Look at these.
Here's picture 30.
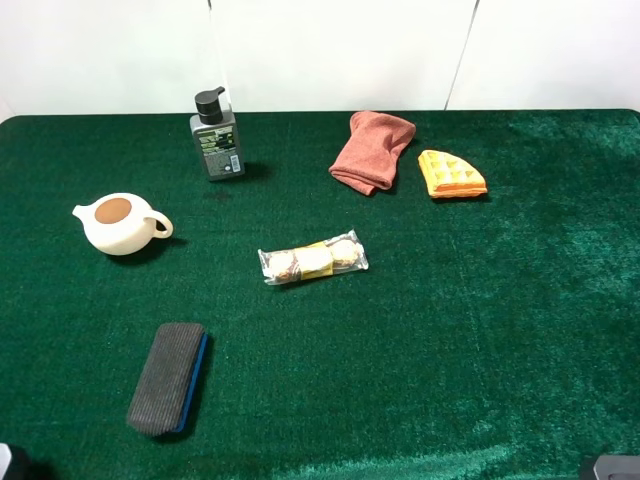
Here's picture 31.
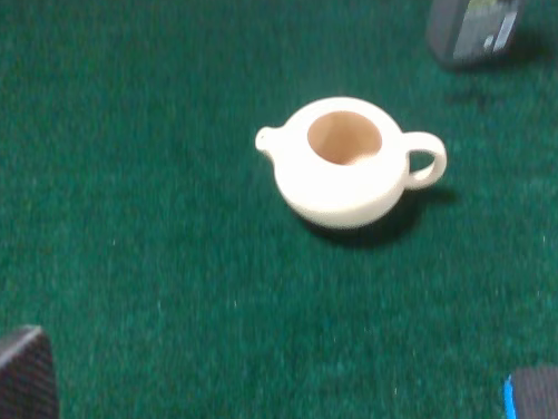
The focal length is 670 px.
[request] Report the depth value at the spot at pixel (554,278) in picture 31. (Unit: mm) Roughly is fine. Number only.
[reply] 410
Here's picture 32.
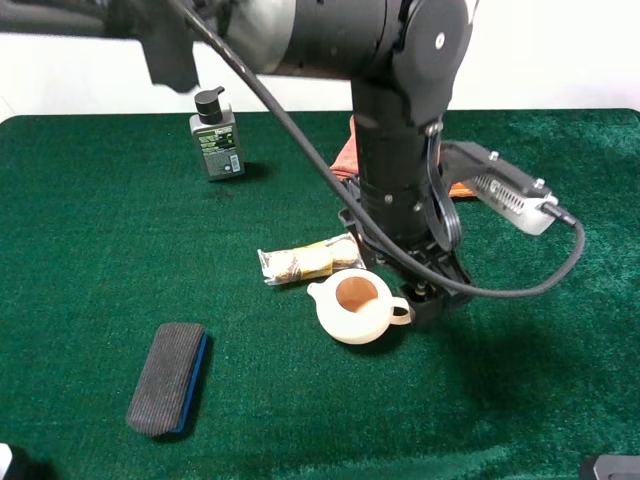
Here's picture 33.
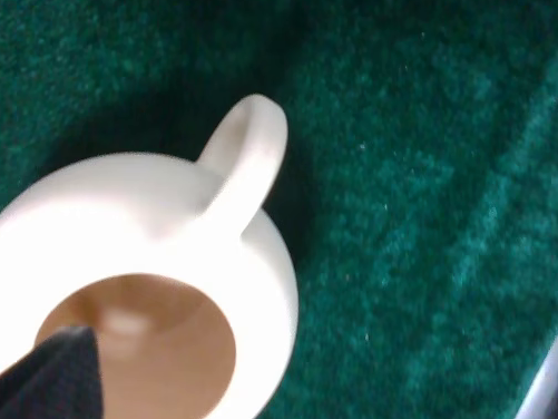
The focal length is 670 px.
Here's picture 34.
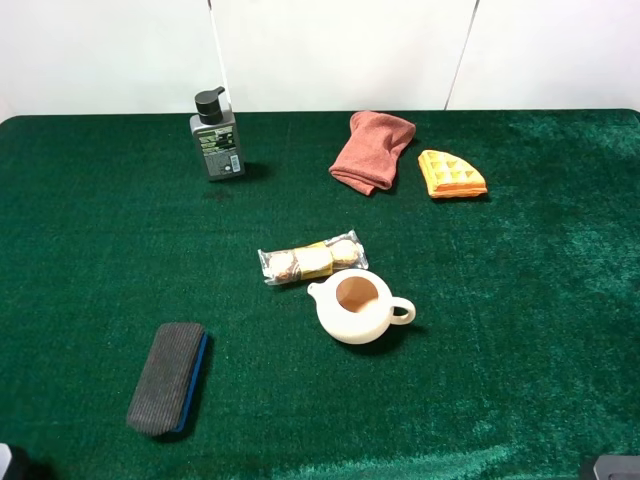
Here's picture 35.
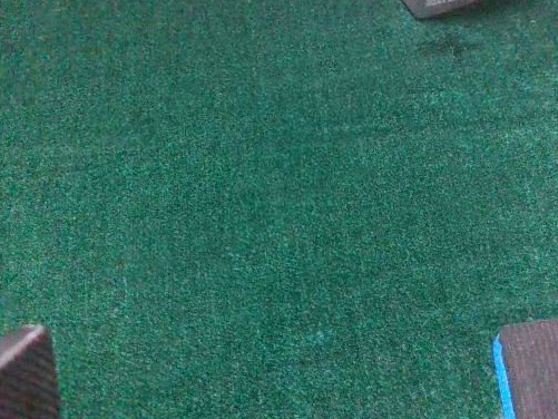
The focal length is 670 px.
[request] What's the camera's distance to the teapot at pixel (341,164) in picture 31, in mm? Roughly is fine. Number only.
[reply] 440
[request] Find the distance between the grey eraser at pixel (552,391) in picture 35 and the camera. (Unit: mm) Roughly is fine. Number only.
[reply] 327
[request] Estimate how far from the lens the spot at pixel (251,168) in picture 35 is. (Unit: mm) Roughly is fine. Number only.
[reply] 426
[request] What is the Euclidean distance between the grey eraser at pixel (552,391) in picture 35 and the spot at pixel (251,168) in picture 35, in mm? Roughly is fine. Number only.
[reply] 214
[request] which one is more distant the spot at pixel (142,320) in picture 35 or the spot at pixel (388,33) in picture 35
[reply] spot at pixel (388,33) in picture 35
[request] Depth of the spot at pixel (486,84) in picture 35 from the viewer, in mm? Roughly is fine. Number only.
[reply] 460
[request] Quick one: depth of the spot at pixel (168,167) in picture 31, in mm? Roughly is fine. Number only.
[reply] 467
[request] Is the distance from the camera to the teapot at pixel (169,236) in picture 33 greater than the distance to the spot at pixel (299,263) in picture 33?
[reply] No
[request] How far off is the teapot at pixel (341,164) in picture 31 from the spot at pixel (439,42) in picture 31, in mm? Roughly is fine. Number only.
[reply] 138
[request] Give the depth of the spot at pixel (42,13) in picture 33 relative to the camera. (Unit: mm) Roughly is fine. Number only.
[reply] 174
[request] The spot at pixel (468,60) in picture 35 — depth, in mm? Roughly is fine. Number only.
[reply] 474
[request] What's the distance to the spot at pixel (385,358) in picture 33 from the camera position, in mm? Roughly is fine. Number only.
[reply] 218
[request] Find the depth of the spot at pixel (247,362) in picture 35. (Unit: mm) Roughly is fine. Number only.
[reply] 352
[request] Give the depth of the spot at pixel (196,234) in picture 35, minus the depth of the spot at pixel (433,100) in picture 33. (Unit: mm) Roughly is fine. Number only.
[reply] 204
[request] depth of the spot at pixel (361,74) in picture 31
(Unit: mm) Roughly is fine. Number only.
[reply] 517
